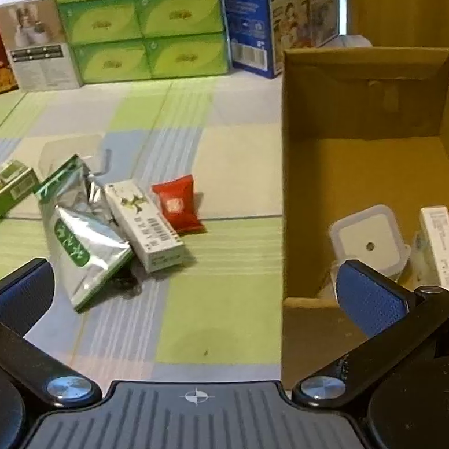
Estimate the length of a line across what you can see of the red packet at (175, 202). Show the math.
Physical size ≈ 6.3 cm
Opposite edges: (171, 180), (182, 234)
Apparent size = sqrt((182 - 171)^2 + (234 - 180)^2) = 55 px
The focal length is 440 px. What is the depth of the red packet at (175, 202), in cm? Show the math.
Distance = focal length * physical size / apparent size = 440 * 6.3 / 55 = 50.4 cm
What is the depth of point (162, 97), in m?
0.689
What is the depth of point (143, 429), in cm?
5.0
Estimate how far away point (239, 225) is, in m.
0.459
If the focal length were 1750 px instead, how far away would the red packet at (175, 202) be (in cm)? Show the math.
Distance = focal length * physical size / apparent size = 1750 * 6.3 / 55 = 200.5 cm
